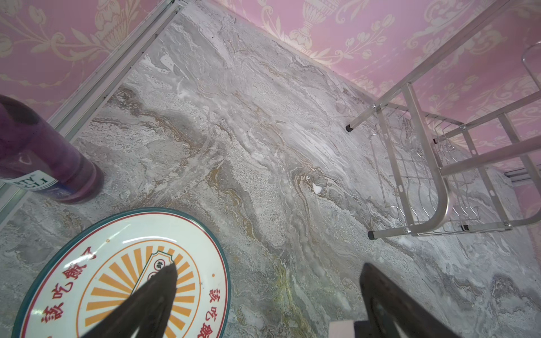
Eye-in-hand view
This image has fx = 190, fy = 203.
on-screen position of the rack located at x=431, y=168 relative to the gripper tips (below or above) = above
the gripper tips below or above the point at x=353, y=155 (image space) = below
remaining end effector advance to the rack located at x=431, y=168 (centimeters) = 18.5
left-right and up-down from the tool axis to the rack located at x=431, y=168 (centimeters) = right: 24.4 and down: 4.1
